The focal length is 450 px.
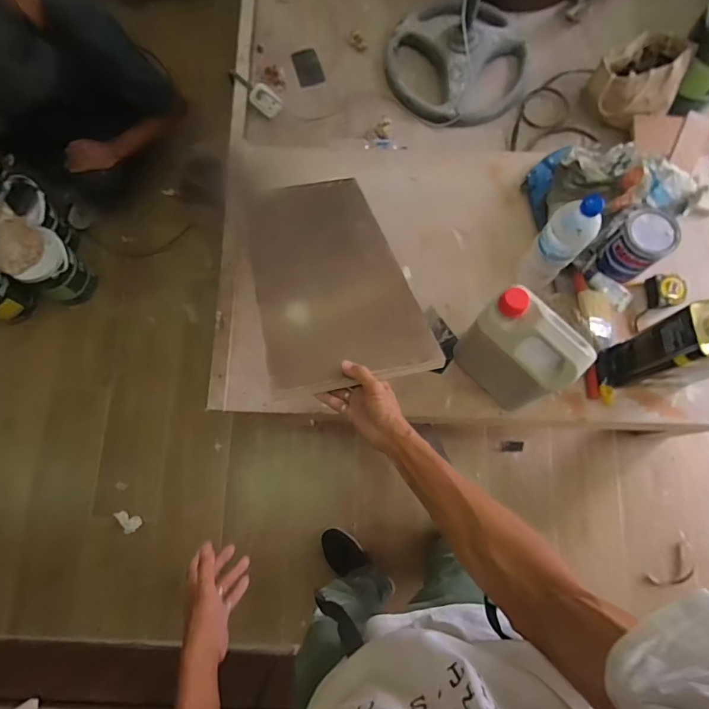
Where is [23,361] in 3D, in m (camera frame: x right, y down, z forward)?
(-1.090, 0.027, 1.471)

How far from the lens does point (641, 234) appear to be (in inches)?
33.85

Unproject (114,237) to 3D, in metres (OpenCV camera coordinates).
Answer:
(-0.846, -0.405, 1.606)

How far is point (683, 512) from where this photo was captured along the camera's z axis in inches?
54.02

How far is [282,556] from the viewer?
132.5 cm

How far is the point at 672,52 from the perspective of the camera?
1.232m

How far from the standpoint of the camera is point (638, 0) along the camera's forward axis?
1.533 metres

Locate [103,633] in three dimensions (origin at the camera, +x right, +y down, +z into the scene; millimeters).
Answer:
(-723, 806, 1240)

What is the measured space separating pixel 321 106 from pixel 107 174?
77.4 centimetres

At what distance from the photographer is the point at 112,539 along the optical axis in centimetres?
133.6

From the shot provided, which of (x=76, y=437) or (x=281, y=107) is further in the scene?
(x=76, y=437)

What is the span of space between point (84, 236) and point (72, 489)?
2.862ft

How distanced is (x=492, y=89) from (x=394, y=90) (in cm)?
27.1

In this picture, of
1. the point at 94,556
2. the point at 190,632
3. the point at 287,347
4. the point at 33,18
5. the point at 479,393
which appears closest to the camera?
the point at 190,632

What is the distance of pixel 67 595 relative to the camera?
4.216 feet

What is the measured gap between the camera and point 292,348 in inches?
26.10

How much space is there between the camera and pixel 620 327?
947 mm

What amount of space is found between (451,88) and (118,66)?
98.9 cm

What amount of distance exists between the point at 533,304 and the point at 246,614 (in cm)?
115.6

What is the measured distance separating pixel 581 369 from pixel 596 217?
253 millimetres

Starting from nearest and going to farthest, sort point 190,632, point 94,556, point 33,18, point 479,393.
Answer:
point 190,632 < point 479,393 < point 33,18 < point 94,556

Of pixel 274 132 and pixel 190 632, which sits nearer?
pixel 190 632
